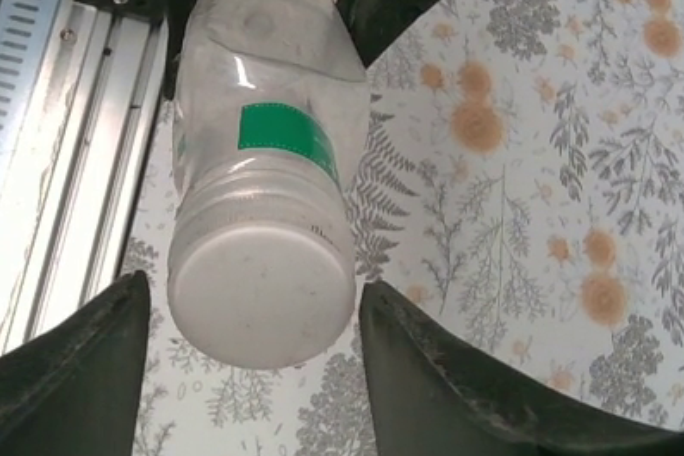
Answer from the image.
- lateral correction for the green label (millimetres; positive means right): 3
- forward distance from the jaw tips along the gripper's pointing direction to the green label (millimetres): 42
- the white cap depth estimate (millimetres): 138
